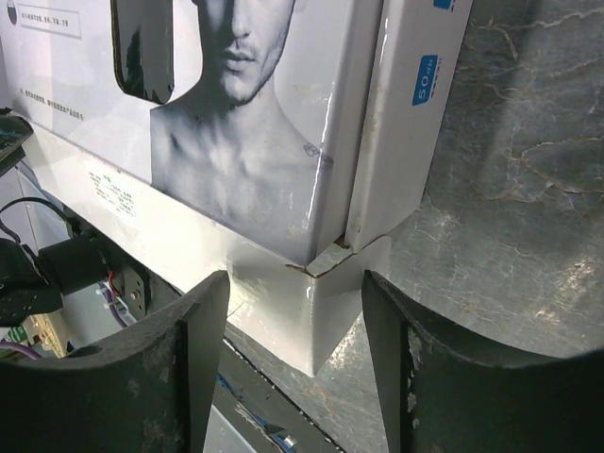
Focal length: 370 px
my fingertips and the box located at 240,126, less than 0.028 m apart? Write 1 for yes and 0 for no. 0
